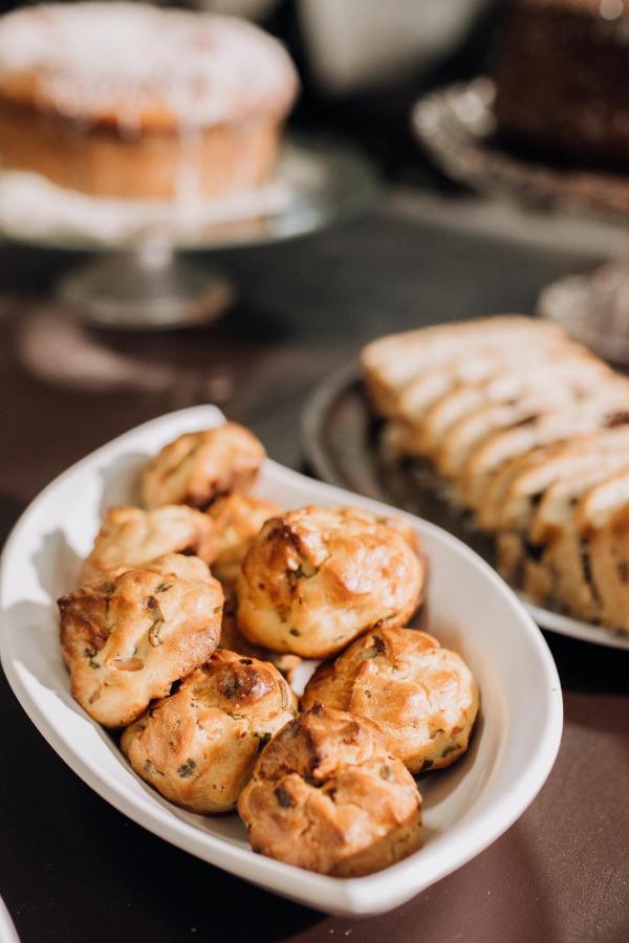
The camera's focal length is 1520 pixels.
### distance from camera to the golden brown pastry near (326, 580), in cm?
The depth is 52.9 cm.

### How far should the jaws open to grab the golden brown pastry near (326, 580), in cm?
6.6 cm wide.

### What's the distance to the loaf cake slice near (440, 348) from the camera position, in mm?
The camera is 804 mm from the loaf cake slice near (440, 348).

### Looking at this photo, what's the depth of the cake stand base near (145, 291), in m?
Approximately 0.994 m.

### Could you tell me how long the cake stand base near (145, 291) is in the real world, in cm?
Maybe 11.7 cm.

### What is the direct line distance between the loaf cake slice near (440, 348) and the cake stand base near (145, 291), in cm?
Approximately 26.6 cm.

